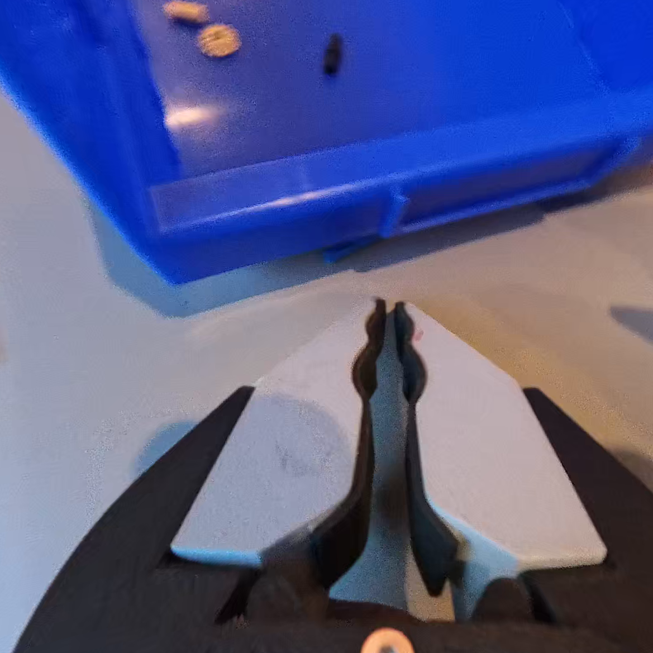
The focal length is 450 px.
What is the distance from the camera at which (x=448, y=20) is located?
19.6 cm

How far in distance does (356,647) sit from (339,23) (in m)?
0.214

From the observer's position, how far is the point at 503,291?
0.162m

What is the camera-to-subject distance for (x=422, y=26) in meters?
0.193

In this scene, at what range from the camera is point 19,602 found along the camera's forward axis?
132 mm

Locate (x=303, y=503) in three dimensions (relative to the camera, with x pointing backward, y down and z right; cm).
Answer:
(-7.1, 2.8, -0.3)

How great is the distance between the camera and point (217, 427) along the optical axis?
3.48 inches

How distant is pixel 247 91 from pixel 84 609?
0.171 meters

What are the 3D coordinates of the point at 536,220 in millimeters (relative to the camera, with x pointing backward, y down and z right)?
(-171, -42, 85)

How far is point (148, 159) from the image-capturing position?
130 mm

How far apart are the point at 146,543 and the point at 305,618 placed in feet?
0.088

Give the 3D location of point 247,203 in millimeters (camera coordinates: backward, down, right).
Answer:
(-113, -29, -17)

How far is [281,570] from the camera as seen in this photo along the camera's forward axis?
0.212 ft

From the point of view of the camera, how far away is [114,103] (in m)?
0.117

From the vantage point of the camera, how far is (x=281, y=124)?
17.6 cm
